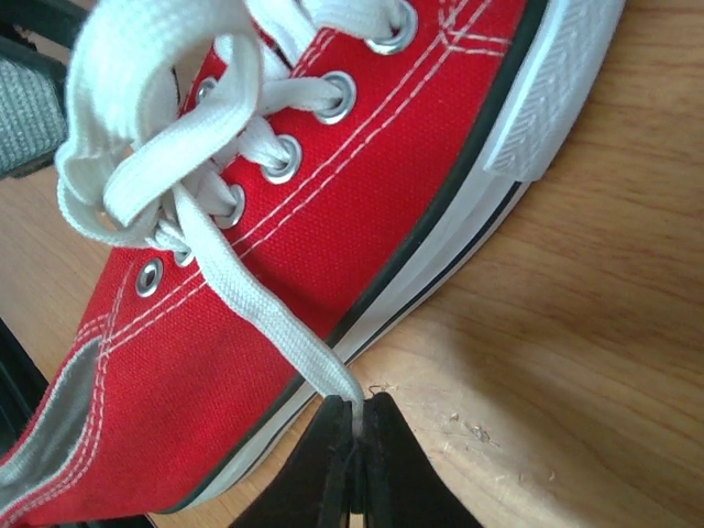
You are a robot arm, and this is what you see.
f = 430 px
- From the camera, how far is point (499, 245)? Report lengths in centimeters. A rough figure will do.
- Approx. 11cm
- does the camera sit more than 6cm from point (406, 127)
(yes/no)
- Yes
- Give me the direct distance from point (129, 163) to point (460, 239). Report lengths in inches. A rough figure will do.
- Approx. 3in
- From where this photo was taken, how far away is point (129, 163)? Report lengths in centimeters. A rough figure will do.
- Approx. 8cm
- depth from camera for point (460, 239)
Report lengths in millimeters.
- Approx. 96mm
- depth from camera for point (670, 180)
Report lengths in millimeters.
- Approx. 88mm
